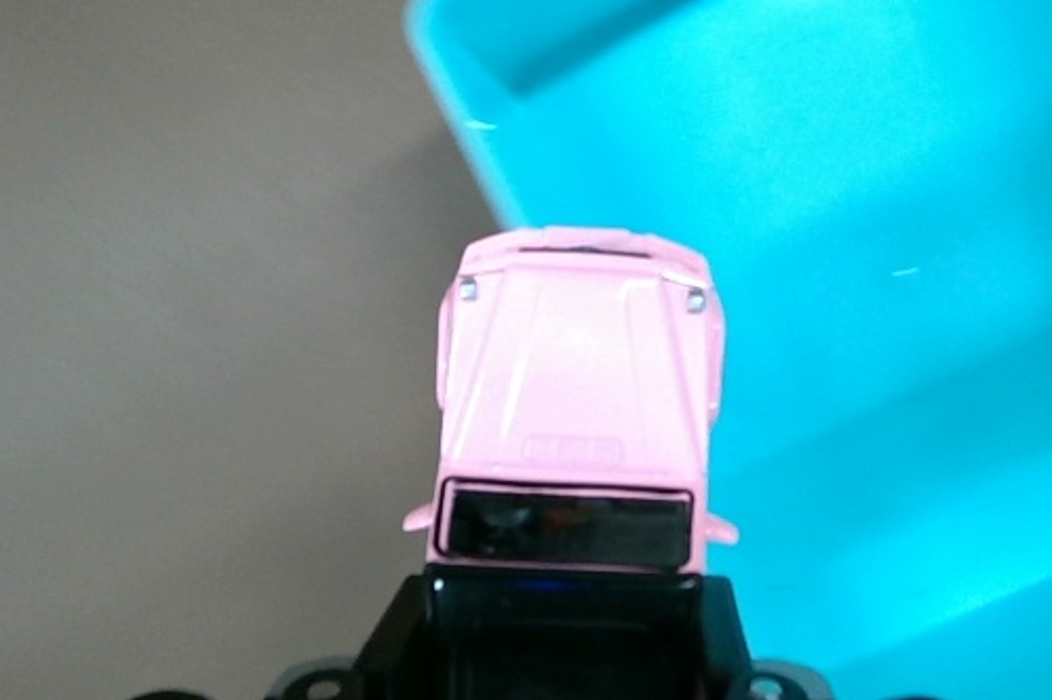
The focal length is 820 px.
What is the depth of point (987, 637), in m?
0.31
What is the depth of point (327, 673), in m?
0.12
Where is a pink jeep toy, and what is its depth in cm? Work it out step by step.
Position in the image: (580, 336)
Endpoints: (569, 566), (579, 229)
Apparent size = sqrt((579 - 569)^2 + (566 - 229)^2) = 337 px
Real size: about 5.8 cm
Depth = focal length * real size / apparent size = 820 * 5.8 / 337 = 14.1 cm
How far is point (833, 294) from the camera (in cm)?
30.7
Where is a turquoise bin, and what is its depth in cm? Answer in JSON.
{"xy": [983, 469], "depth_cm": 31.8}
